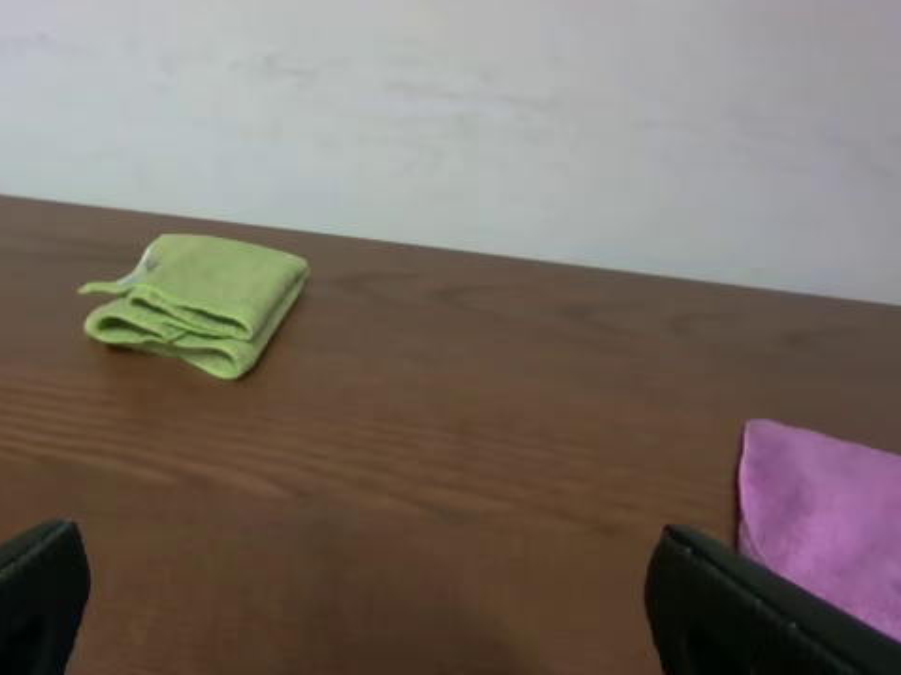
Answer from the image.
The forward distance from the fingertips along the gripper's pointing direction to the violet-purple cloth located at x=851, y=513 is 7.9 inches.
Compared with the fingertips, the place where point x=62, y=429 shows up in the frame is higher.
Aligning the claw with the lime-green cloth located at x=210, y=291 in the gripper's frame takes 4.2 inches to the left and 3.3 inches down.
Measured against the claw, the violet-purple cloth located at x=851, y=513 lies right.
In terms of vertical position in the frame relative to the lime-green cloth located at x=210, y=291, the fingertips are further down.
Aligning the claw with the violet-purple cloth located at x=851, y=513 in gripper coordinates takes 11.1 inches to the right and 6.8 inches down.
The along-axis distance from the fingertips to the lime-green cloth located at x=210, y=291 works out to 12.6 inches.
